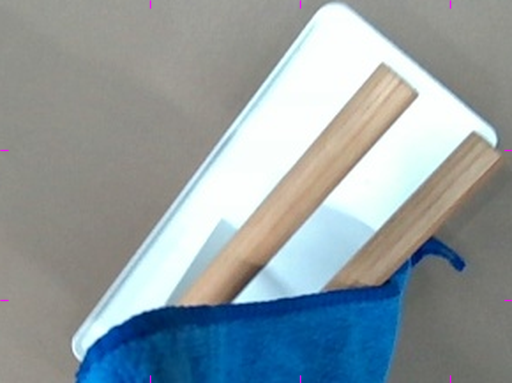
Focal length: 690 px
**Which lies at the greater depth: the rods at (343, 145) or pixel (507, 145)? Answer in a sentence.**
Of the rods at (343, 145) and pixel (507, 145), the one farther from the camera is pixel (507, 145).

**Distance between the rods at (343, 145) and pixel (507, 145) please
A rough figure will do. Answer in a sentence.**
In the real scene, the rods at (343, 145) and pixel (507, 145) are separated by 6 inches, point to point.

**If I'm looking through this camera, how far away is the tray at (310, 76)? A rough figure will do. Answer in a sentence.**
Seen from the camera, the tray at (310, 76) lies at a depth of 13 inches.

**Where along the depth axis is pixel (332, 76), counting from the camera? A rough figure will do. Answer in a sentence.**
Pixel (332, 76) is at a depth of 13 inches.

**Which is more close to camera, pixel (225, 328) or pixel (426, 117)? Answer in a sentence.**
Comparing pixel (225, 328) with pixel (426, 117), the nearer to the camera is pixel (225, 328).

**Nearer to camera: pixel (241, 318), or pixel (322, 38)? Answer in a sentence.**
Pixel (241, 318) and pixel (322, 38) differ in depth, and the closer of them is pixel (241, 318).

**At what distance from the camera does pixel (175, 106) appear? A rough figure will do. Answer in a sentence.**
In camera coordinates, pixel (175, 106) has a depth of 14 inches.

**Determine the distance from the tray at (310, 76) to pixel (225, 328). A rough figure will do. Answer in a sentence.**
Measured point to point, the tray at (310, 76) and pixel (225, 328) are 8 inches apart.

